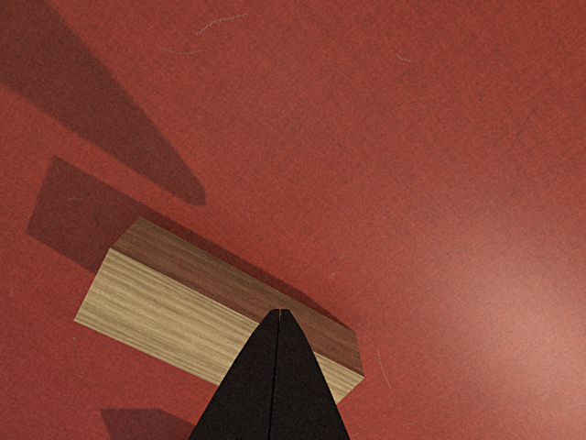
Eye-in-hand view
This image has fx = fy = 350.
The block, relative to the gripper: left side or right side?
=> Left.
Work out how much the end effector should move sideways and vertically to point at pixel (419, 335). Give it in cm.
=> 7.6 centimeters right; 4.2 centimeters down.
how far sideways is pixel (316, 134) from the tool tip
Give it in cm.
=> 1.5 centimeters right.
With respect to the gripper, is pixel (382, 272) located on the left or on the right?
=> Right.
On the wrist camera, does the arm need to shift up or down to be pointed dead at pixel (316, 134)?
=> Up.
